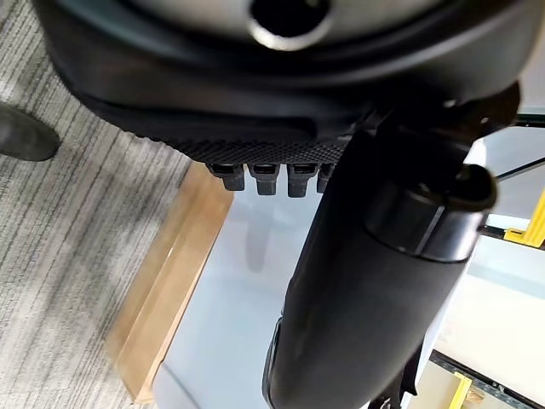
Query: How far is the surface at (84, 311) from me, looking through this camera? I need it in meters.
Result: 0.481 m
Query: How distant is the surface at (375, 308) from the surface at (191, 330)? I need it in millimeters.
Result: 424 mm
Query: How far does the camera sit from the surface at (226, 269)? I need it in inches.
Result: 16.0 in
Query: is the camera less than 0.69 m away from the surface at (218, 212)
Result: Yes
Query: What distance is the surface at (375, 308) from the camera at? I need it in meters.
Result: 0.063 m
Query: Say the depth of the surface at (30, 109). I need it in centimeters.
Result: 36.2 cm
